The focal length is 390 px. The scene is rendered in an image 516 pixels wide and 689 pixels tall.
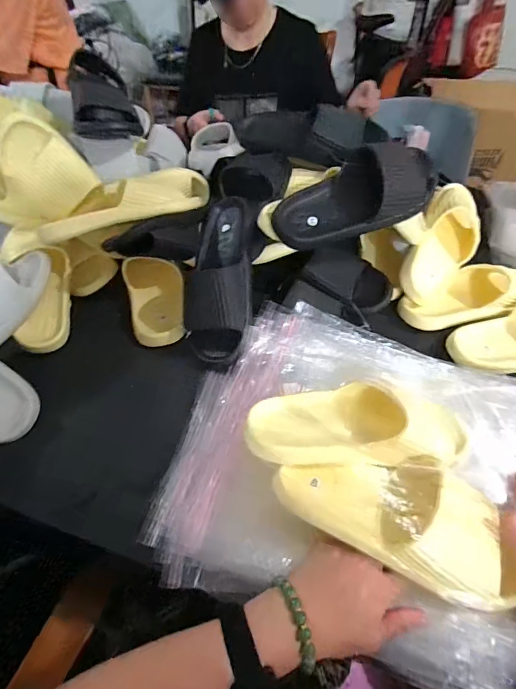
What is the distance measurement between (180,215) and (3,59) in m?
0.99

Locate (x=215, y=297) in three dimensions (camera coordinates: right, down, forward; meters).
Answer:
(-0.062, -0.069, 0.571)

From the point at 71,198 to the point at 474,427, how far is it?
63.8 centimetres

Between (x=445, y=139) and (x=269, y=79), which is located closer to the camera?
(x=269, y=79)

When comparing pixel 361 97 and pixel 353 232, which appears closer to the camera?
pixel 353 232

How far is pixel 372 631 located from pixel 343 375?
0.27m

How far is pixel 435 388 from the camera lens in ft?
1.65

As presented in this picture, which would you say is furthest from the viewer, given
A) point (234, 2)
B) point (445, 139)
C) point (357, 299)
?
point (445, 139)

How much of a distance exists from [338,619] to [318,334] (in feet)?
1.07

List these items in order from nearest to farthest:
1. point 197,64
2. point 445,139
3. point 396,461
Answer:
point 396,461 → point 197,64 → point 445,139

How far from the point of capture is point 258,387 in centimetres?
52.2

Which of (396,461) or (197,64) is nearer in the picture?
(396,461)

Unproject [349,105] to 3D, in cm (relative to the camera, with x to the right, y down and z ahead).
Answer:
(23.1, -59.8, 98.7)

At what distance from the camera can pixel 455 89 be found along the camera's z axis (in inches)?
75.82

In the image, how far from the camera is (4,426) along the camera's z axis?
0.47m

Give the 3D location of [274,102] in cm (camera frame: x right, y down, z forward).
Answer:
(4.7, -70.9, 115.6)

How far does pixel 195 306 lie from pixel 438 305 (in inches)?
15.50

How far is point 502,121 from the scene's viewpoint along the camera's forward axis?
187.3 cm

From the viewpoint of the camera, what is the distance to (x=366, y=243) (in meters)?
0.73

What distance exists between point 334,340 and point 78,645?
0.49m

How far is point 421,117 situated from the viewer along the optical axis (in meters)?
1.52

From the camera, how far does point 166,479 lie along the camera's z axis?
46.0 centimetres

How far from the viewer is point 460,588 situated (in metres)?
0.35
